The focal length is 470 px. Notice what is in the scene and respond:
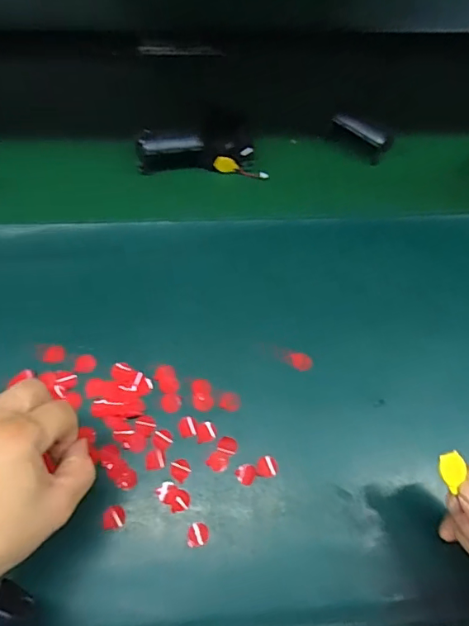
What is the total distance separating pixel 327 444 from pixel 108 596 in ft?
0.64

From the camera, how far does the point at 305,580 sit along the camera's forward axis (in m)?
0.34

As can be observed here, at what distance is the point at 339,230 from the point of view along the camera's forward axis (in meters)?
0.50

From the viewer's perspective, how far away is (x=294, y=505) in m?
0.36

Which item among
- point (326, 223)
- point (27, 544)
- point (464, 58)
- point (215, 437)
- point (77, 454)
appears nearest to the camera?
point (27, 544)

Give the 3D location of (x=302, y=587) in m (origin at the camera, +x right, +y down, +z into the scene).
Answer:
(0.049, 0.197, 0.334)

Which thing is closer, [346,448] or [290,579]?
[290,579]

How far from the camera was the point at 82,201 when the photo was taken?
0.57 m

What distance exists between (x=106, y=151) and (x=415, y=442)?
0.47m

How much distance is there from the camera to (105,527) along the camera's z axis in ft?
1.12

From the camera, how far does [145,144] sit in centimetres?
48.7

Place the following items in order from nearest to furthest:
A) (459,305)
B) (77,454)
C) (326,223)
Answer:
(77,454) → (459,305) → (326,223)

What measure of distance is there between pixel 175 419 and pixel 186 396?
0.80 inches

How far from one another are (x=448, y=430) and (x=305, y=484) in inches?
5.43

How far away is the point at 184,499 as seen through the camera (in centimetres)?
35.5

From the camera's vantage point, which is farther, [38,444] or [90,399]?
[90,399]

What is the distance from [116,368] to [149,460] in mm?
83

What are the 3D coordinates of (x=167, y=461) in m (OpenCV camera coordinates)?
(-0.053, 0.117, 0.367)

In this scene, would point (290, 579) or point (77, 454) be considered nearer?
point (77, 454)

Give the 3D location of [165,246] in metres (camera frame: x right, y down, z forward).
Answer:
(-0.069, -0.066, 0.466)

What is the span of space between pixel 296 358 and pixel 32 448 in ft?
0.75

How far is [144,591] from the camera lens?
325mm

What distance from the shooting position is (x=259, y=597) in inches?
13.04
